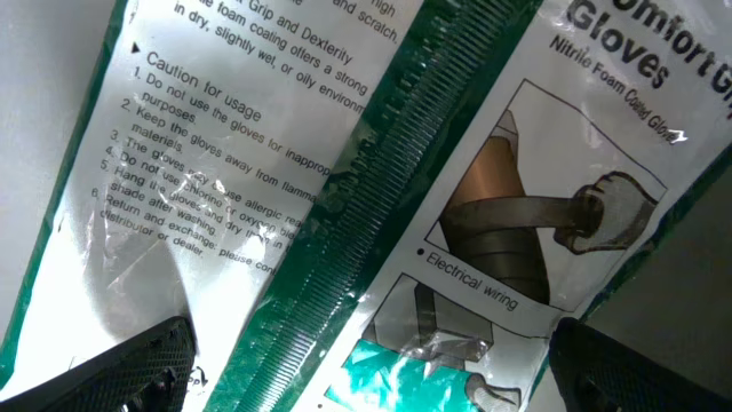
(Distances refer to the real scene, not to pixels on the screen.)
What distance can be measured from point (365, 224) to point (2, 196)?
0.09 meters

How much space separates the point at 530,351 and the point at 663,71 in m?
0.08

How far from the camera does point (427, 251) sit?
93 millimetres

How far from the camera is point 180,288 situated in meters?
0.09

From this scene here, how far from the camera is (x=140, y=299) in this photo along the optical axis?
0.313ft

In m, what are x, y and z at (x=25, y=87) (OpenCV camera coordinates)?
(-0.076, -0.026, 0.081)

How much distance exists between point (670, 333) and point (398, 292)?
8.1 centimetres

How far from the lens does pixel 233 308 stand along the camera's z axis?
97 millimetres

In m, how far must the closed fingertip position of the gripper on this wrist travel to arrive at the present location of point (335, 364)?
0.01

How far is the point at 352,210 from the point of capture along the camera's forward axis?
8.9 centimetres

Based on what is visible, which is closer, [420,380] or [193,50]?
[193,50]

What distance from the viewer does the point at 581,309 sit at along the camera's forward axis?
3.93 inches

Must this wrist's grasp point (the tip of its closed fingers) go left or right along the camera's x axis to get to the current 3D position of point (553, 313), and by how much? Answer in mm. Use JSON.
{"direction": "right", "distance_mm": 50}

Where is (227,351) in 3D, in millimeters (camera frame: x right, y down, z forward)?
(-38, 39, 100)

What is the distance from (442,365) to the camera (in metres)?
0.10

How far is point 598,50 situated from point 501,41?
2.2 centimetres

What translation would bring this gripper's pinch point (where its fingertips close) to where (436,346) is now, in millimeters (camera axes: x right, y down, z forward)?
(19, 4, 4)

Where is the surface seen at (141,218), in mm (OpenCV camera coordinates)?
(-55, 3, 89)

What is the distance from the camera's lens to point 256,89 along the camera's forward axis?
8.2 centimetres

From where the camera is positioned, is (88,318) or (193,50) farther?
(88,318)

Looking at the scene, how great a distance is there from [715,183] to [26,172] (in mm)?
170

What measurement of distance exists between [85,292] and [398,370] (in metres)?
0.09

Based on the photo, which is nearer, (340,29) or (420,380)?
(340,29)

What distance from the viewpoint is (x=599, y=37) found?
0.264 feet
